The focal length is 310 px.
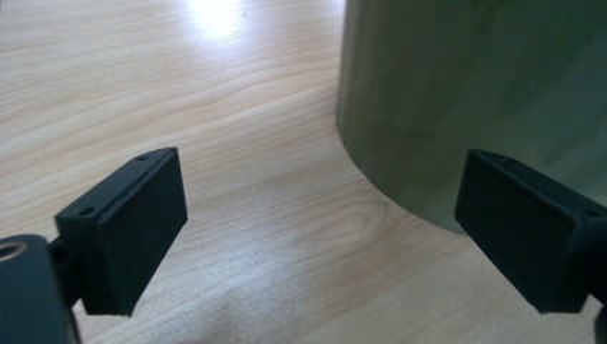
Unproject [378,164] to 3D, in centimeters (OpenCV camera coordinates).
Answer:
(3.9, -0.4, 16.2)

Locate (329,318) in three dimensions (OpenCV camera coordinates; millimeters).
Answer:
(11, 62, 132)

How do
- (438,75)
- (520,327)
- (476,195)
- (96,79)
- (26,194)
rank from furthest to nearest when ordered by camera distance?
1. (96,79)
2. (26,194)
3. (520,327)
4. (438,75)
5. (476,195)

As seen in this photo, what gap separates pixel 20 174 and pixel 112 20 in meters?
0.15

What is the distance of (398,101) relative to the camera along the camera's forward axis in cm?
13.2

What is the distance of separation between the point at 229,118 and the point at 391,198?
10.9 cm

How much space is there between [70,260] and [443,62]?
0.12m

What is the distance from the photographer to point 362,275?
143 millimetres

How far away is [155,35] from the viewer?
242 millimetres

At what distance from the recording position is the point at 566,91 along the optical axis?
95 millimetres

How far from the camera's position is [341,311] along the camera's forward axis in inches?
5.26

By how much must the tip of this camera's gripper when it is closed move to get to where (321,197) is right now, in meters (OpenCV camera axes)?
(0.005, 0.018, 0.059)

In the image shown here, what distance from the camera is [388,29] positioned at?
4.66 inches

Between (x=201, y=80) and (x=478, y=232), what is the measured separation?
19.1cm

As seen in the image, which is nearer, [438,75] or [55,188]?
[438,75]

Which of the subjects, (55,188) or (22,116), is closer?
(55,188)

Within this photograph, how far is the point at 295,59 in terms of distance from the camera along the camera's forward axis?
0.23 m

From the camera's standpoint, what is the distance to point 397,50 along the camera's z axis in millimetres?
120

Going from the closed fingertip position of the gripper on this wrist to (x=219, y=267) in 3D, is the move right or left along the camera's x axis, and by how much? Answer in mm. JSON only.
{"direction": "left", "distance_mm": 43}

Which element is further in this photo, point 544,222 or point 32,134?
point 32,134

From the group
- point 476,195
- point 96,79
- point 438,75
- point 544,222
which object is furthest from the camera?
point 96,79

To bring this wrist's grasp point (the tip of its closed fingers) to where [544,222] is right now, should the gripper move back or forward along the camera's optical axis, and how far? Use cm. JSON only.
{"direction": "back", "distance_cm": 4.0}

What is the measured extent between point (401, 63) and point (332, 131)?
7.8cm

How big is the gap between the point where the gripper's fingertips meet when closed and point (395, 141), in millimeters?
54

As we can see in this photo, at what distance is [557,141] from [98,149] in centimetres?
21.5

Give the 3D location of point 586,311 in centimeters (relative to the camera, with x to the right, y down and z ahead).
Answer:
(12.8, 6.3, 14.0)

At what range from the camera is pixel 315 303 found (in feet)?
0.44
